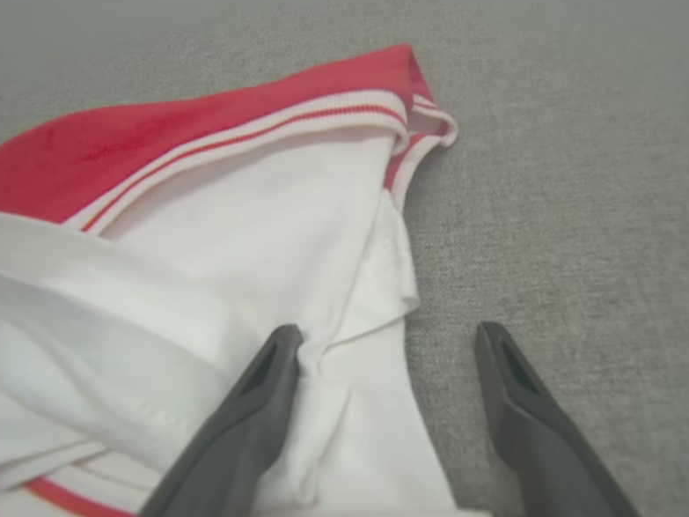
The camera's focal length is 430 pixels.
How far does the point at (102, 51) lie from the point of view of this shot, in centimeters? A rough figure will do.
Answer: 27
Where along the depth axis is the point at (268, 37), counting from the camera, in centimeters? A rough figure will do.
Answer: 23
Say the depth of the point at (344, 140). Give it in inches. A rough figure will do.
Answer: 5
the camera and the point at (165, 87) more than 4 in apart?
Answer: Yes.
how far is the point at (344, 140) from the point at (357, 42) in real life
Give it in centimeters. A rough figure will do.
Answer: 10
